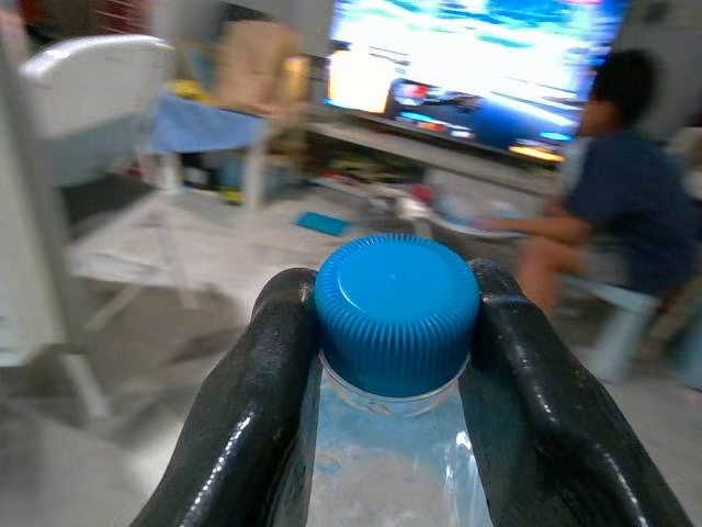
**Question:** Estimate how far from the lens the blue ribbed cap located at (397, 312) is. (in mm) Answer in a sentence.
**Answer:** From the lens, the blue ribbed cap located at (397, 312) is about 73 mm away.

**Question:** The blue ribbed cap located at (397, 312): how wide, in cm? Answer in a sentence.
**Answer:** A grasp on the blue ribbed cap located at (397, 312) requires a jaw opening of about 2.7 cm.

